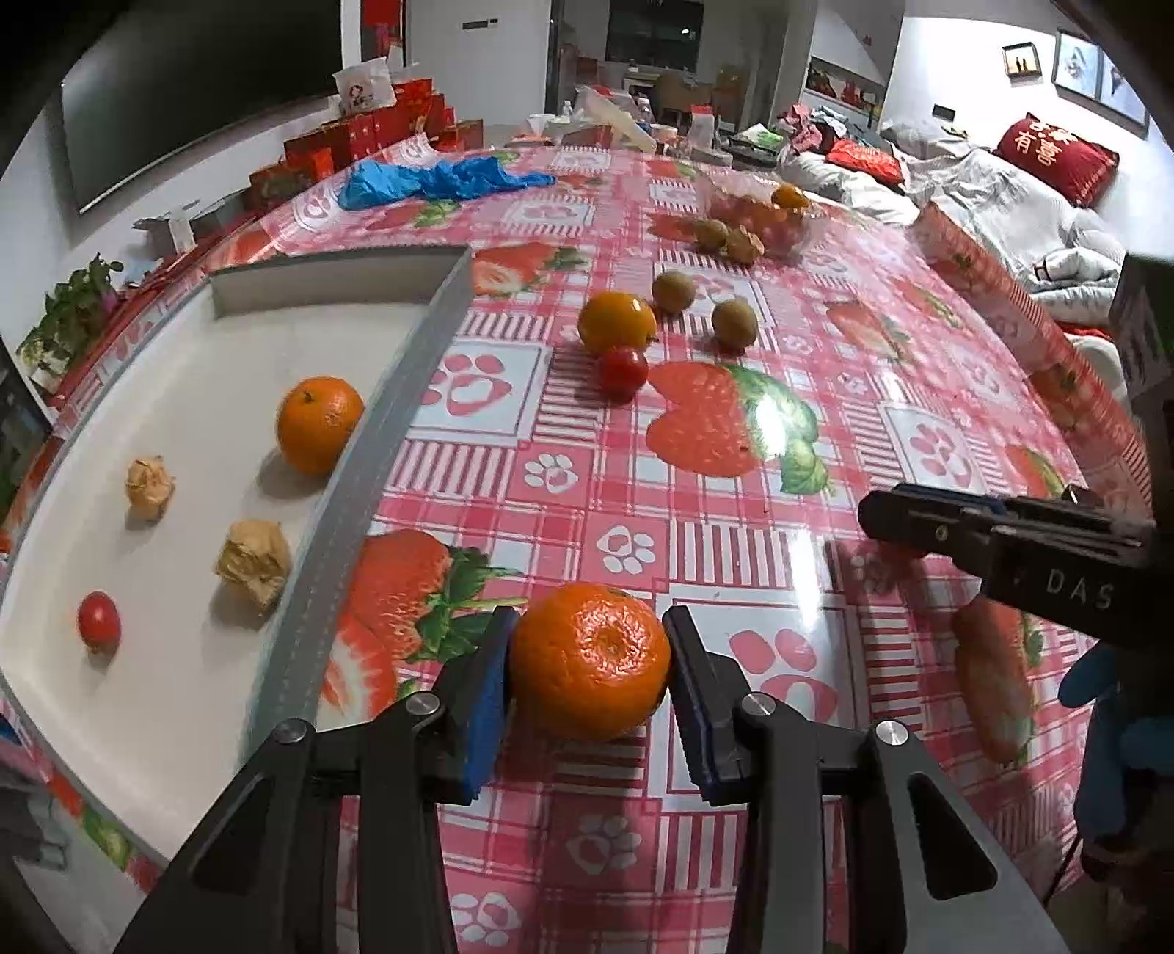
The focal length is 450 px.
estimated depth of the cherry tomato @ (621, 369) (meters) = 0.186
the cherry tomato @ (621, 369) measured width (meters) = 0.021
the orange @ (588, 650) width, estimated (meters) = 0.036
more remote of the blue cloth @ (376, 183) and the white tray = blue cloth
